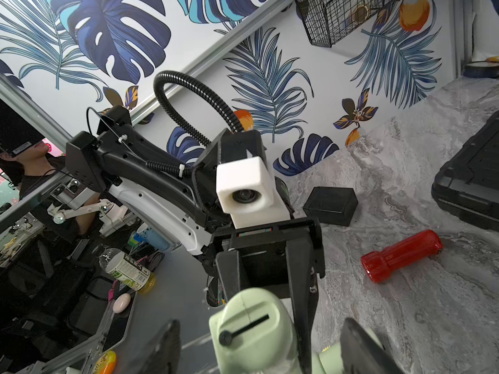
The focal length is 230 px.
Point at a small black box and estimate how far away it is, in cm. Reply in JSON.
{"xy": [331, 205], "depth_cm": 52.0}
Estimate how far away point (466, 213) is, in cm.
37.3
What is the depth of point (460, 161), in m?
0.385
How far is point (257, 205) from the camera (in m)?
0.180
